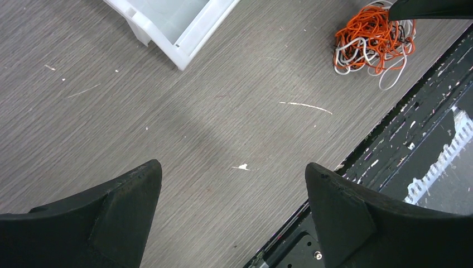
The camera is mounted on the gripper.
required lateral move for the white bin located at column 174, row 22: left
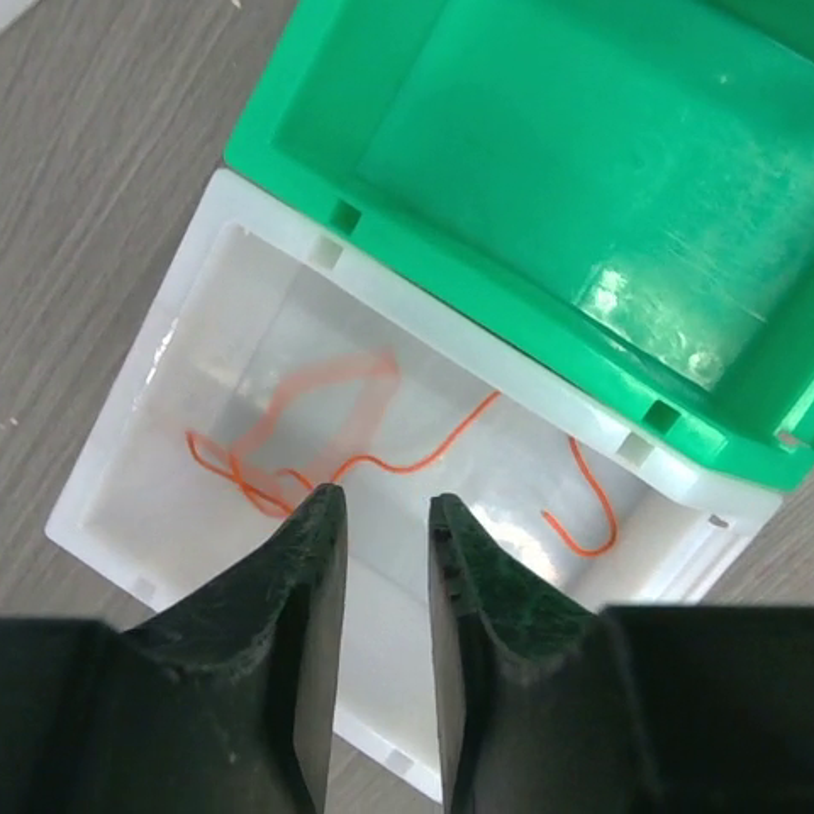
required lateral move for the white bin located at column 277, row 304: left
